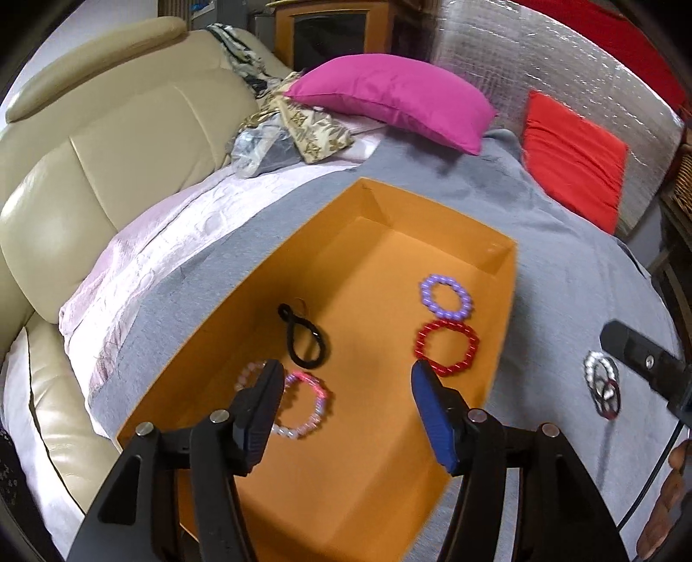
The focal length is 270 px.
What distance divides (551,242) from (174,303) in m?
0.576

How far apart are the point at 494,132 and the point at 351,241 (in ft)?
1.565

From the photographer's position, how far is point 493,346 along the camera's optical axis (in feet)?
0.609

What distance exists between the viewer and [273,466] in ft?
0.548

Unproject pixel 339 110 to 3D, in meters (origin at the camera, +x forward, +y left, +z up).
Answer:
(0.441, 0.012, 0.378)

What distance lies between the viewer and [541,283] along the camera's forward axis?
292 mm

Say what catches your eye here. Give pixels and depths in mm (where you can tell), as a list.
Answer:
- black hair tie (291, 342)
- beige sofa (108, 143)
- pale pink sheet (143, 260): 302 mm
- magenta pillow (389, 100): 349 mm
- orange box (505, 303): 205 mm
- red bead bracelet (422, 346)

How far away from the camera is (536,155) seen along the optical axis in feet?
1.753

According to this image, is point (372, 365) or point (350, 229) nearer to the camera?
point (372, 365)

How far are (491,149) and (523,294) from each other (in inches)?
14.21

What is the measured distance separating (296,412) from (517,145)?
707mm

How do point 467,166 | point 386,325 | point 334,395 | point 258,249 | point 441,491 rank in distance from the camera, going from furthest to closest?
point 467,166 → point 258,249 → point 386,325 → point 334,395 → point 441,491

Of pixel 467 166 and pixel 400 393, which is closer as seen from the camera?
pixel 400 393

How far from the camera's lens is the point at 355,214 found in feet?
1.081

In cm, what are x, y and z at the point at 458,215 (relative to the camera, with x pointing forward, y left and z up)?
(26.5, -12.5, 9.0)

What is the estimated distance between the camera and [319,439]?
18.2 cm

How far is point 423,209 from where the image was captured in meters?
0.286

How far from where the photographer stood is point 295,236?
0.235 m
